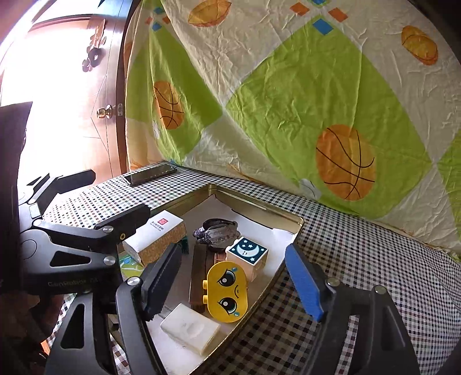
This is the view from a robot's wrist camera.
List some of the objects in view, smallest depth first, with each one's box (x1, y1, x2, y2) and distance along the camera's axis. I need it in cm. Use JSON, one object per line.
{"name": "white soap bar", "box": [160, 304, 220, 355], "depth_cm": 12.5}
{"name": "yellow cartoon face toy", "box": [203, 261, 248, 323], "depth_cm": 15.3}
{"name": "white cardboard box", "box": [123, 211, 186, 266], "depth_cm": 18.2}
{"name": "moon print toy block", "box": [226, 237, 268, 282], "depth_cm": 18.3}
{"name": "dark brown bar", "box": [189, 243, 209, 313], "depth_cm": 19.3}
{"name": "metal tray", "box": [151, 184, 304, 374], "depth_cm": 30.0}
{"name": "black smartphone", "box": [124, 164, 177, 186], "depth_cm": 45.0}

